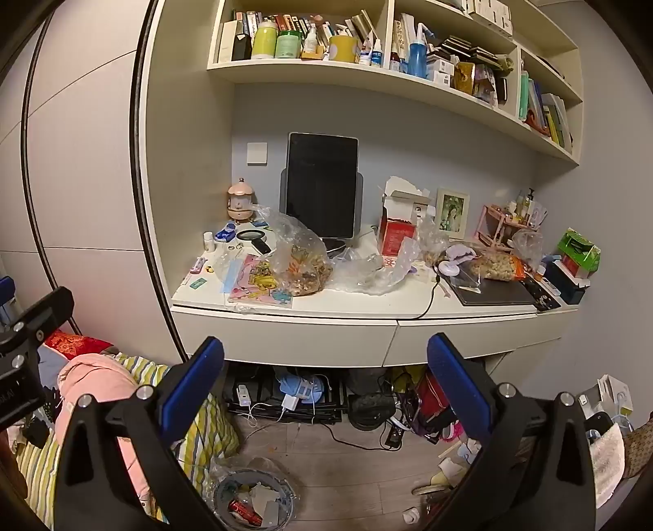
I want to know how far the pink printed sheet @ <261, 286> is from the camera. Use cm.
61.9
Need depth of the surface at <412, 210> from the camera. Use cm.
82.4
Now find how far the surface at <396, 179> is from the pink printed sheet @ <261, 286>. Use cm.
60.3
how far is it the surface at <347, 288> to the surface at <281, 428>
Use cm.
81.1
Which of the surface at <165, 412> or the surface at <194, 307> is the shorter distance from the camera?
surface at <165, 412>
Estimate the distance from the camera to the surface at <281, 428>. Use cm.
99.2
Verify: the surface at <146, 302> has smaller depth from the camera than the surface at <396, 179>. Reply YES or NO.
YES
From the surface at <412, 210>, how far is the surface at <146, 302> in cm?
92.7
